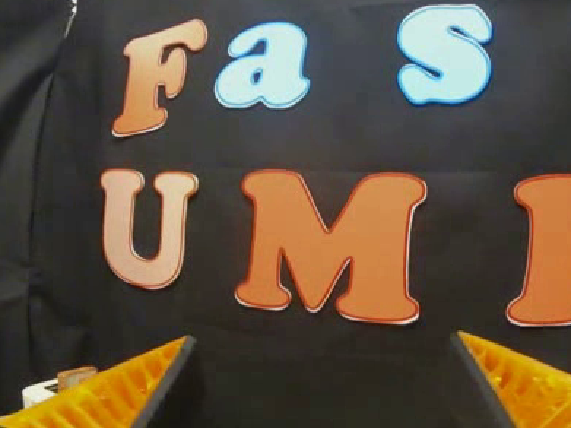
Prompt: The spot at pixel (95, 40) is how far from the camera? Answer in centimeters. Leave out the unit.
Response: 122.5

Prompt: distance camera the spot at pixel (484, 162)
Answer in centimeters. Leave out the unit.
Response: 76.1

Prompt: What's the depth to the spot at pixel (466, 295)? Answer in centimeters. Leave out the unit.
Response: 74.4

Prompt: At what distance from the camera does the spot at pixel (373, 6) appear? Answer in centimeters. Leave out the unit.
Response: 89.0

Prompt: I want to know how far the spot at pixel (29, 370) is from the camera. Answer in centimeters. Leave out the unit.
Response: 105.1

